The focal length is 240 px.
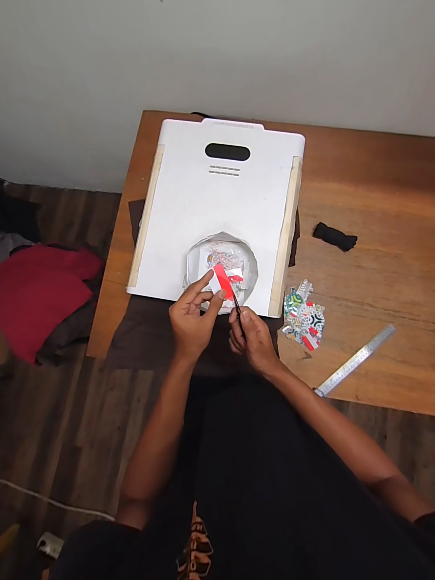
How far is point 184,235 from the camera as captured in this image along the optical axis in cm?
63.4

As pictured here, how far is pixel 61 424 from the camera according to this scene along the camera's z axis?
1.547m

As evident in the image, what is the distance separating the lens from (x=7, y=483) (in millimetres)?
1453

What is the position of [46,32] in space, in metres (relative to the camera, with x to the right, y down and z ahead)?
(-0.727, -1.096, 1.005)

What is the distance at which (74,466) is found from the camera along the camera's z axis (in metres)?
1.517

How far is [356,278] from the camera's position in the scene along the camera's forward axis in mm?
760

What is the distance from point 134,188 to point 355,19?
0.881 m

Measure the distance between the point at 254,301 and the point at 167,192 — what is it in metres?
0.375

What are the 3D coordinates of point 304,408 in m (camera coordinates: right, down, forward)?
(0.152, 0.205, 0.421)

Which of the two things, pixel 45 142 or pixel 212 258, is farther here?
pixel 45 142

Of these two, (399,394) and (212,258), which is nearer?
(212,258)

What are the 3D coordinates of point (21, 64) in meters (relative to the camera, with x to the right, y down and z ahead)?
(-0.894, -1.032, 1.088)

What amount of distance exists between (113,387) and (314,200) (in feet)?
5.012

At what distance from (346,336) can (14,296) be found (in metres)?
1.198

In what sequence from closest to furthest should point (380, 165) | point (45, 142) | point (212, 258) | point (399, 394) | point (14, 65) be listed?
point (212, 258), point (399, 394), point (380, 165), point (14, 65), point (45, 142)

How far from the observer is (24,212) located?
178.2 cm

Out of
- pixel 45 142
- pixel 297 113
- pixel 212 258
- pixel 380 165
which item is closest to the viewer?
pixel 212 258

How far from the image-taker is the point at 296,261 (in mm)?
777

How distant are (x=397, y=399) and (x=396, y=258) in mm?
433

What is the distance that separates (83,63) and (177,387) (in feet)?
5.045

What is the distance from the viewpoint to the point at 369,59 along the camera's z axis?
2.584 feet

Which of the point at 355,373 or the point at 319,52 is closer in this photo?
the point at 355,373

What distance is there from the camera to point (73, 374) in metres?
1.565
